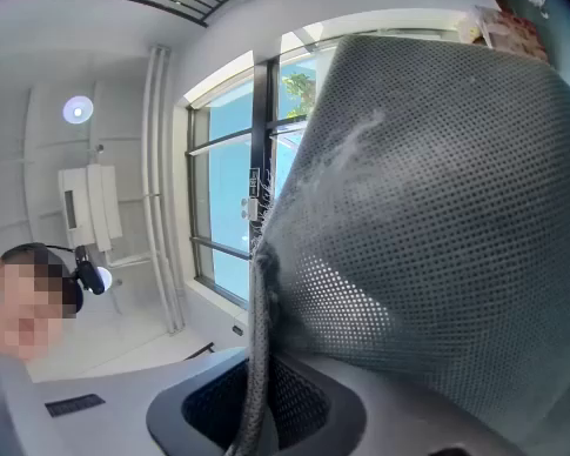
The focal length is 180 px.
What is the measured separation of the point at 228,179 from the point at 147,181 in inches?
50.18

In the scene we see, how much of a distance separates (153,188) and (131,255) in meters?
1.214

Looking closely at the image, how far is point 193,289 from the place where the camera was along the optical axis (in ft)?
8.551

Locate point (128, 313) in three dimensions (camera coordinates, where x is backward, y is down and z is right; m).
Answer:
(-2.250, 1.466, -2.823)

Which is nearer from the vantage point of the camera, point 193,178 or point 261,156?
point 261,156

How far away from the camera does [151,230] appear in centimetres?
234.5

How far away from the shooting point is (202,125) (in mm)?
2443

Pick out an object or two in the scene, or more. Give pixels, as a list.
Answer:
- bag [450,246]

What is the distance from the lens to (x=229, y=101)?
86.01 inches

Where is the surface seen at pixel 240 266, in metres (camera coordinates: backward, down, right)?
(-2.365, 0.526, -0.617)

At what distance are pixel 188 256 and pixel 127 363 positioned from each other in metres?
2.290

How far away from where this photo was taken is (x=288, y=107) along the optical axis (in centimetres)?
169.4

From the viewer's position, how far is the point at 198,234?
285.9cm

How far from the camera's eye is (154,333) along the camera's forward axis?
2632mm

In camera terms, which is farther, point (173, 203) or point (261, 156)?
point (173, 203)

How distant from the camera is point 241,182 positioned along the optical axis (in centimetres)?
218.8

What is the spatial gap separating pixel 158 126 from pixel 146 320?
136.15 inches
